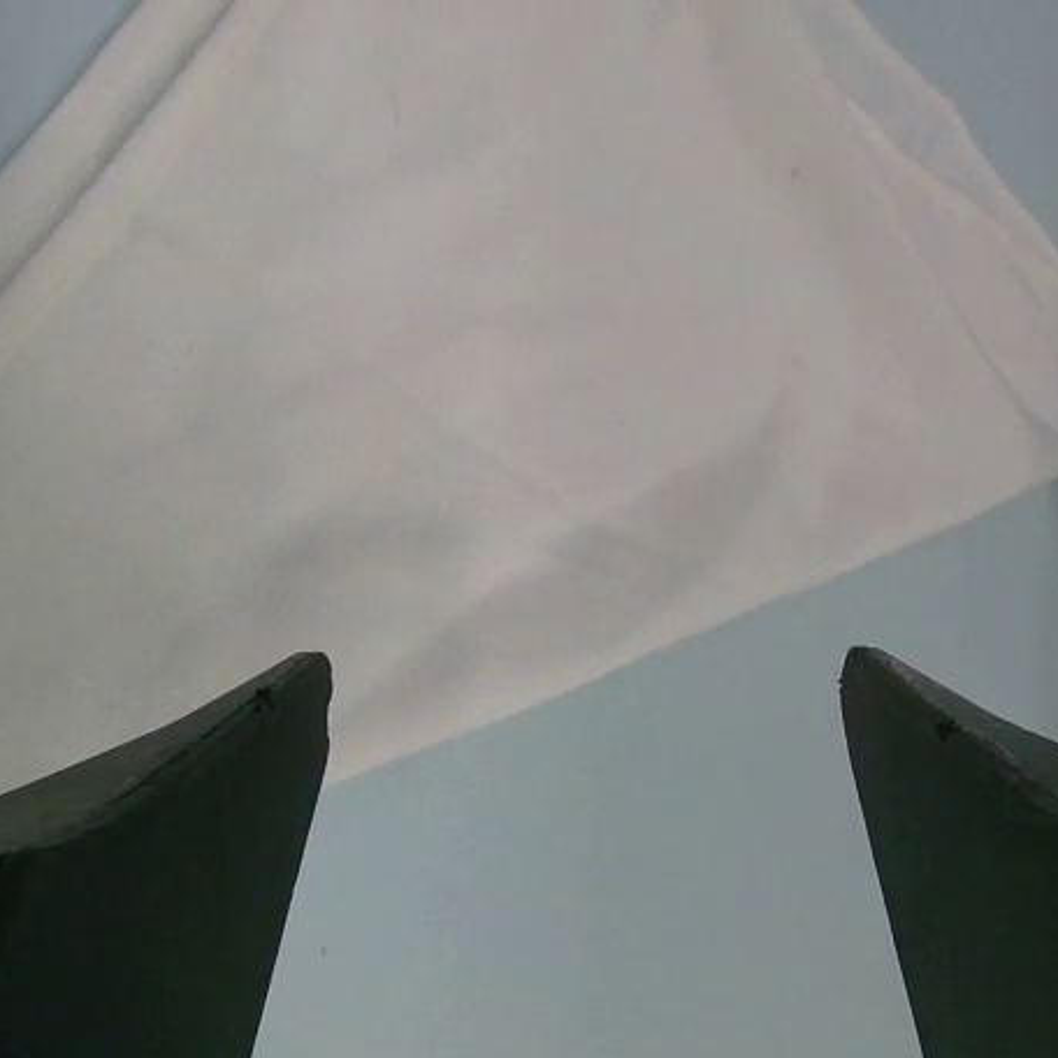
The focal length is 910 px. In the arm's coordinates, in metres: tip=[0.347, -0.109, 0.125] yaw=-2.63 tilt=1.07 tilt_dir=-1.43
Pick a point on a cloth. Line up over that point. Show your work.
Cloth: at (465, 349)
Where the gripper would land: (359, 657)
Error right in the image ≈ 0.029 m
Error up in the image ≈ 0.089 m
Image right, in the arm's axes = (cos(yaw), sin(yaw)) = (cos(-2.63), sin(-2.63)) = (-0.872, -0.490)
Image up, in the arm's axes = (-sin(yaw), cos(yaw)) = (0.490, -0.872)
Move = error right · image right + error up · image up = 0.029 · (-0.872, -0.490) + 0.089 · (0.490, -0.872) = (0.018, -0.092) m
Target = tip + move = (0.347, -0.109) + (0.018, -0.092) = (0.365, -0.201) m
Distance to move = √(0.018² + (-0.092)²) = 0.094 m
Lined up before moving (within 0.02 m)? 0.094 ≥ 0.02, so no
